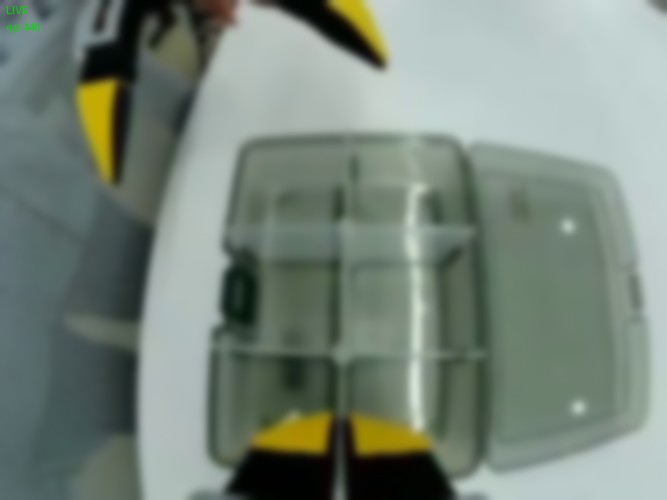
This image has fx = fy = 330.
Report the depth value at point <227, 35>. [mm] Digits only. 284
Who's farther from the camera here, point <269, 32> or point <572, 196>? point <269, 32>
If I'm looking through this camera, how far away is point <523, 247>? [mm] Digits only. 150
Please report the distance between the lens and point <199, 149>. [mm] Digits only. 229
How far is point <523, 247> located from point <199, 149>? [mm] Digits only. 227
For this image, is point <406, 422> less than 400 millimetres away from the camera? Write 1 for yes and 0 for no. 1
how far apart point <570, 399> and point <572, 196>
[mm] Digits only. 116
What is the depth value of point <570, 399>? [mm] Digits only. 123
